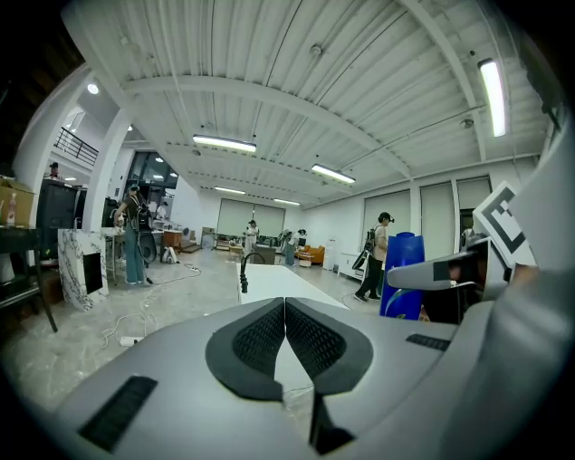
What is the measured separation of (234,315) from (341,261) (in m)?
4.393

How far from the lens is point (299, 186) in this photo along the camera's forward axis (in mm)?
4979

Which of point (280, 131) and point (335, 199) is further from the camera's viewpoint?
point (335, 199)

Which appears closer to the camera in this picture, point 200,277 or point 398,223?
point 200,277

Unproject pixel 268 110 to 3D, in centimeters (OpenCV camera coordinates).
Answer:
(-28.8, -190.1, 174.6)

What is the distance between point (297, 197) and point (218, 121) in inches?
162.62

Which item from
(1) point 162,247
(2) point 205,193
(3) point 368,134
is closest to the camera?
(3) point 368,134

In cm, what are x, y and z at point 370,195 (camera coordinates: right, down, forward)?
(266.0, -111.7, 393.8)

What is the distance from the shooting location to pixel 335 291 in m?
2.850

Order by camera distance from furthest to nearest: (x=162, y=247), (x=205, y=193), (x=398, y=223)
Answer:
(x=205, y=193), (x=398, y=223), (x=162, y=247)

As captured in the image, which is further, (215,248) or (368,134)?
(215,248)

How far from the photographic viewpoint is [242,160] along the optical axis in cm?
309.8

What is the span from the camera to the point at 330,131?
2.060m

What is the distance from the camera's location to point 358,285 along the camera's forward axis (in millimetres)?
3300

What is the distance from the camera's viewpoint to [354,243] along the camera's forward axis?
4.289 m

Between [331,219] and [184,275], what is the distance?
5.163 meters

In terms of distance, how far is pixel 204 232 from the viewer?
206.05 inches

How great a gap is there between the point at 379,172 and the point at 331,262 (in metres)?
3.333

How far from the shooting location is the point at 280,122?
2021mm

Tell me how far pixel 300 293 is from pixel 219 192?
5518 millimetres

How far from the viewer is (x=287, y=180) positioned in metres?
4.607

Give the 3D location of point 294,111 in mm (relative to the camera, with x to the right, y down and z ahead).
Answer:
(107, -1604, 1520)

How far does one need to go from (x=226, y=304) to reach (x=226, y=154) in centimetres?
325.0
